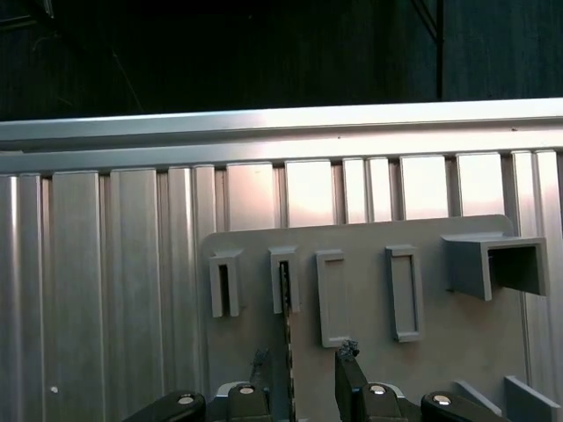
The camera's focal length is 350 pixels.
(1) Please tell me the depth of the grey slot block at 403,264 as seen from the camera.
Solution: ~0.221 metres
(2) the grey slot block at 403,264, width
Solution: ~0.019 metres
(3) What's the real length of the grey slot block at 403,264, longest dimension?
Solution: ~0.060 metres
